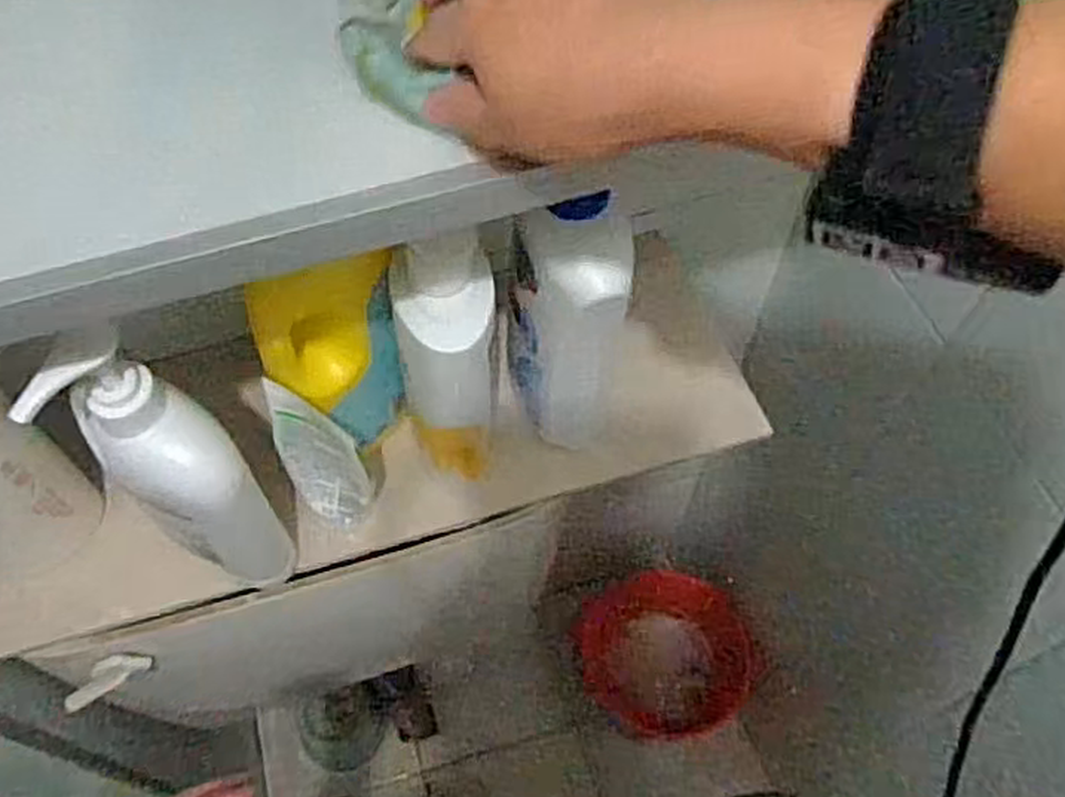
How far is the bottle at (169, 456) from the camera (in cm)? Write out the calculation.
Edge pixels: (36, 372), (296, 566)
Physical span ≈ 18.8 cm
Apparent span = sqrt((296 - 36)^2 + (566 - 372)^2) = 324 px
Focal length ≈ 860 px
Depth = focal length * physical span / apparent span = 860 * 18.8 / 324 = 49.9 cm
